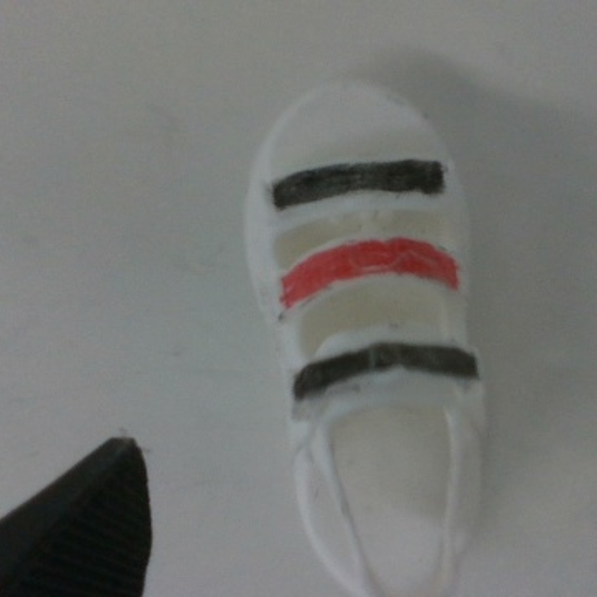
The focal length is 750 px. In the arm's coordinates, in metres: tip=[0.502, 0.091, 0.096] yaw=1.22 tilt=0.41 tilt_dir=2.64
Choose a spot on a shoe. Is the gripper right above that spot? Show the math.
Shoe: pixel (370, 350)
Spot straight below the gripper: (343, 448)
Offset right in the image ≈ 0.005 m
Offset up in the image ≈ 0.023 m
Image right, in the arm's axes = (cos(yaw), sin(yaw)) = (cos(1.22), sin(1.22)) = (0.344, 0.939)
Image up, in the arm's axes = (-sin(yaw), cos(yaw)) = (-0.939, 0.344)
Move = offset right · image right + offset up · image up = 0.005 · (0.344, 0.939) + 0.023 · (-0.939, 0.344) = (-0.020, 0.013) m
New position = tip + move = (0.502, 0.091) + (-0.020, 0.013) = (0.482, 0.104) m
Length of the move = √((-0.020)² + 0.013²) = 0.024 m
Lined up (within 0.02 m)? 0.024 ≥ 0.02, so no
